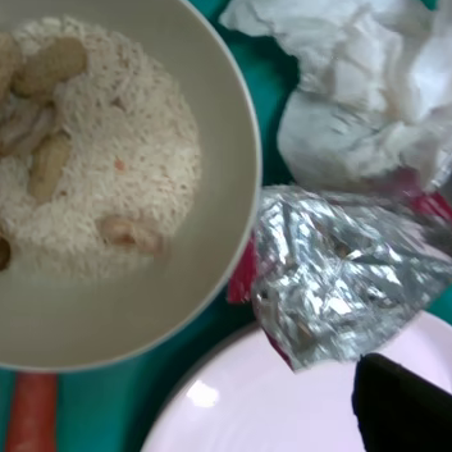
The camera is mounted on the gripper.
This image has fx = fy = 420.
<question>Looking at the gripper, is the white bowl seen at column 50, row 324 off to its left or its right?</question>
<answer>Left.</answer>
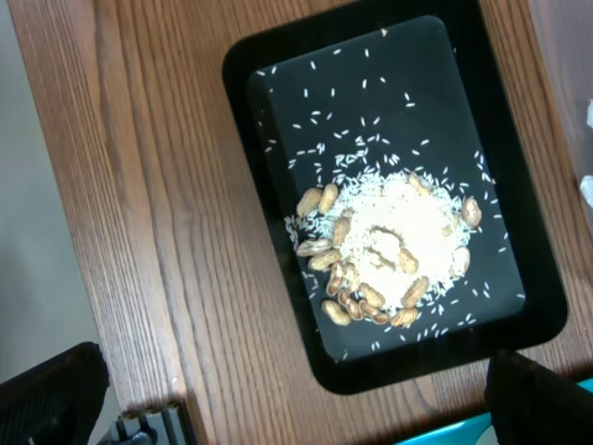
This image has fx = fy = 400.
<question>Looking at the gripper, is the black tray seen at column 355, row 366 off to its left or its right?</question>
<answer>Right.</answer>
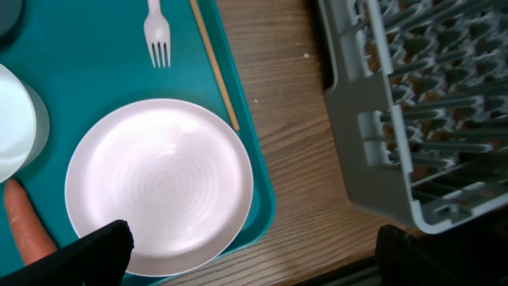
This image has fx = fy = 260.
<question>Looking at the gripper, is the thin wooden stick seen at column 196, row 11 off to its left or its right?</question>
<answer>Left.</answer>
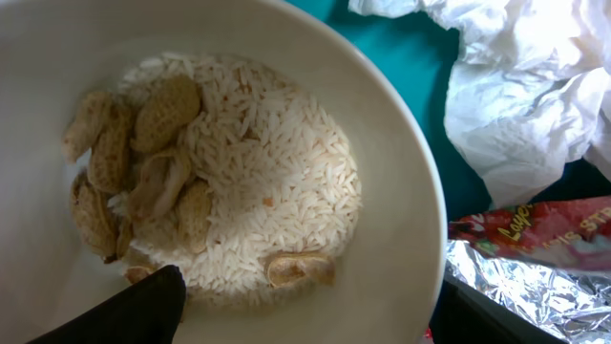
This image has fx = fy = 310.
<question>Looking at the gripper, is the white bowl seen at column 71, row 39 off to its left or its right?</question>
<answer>Left.</answer>
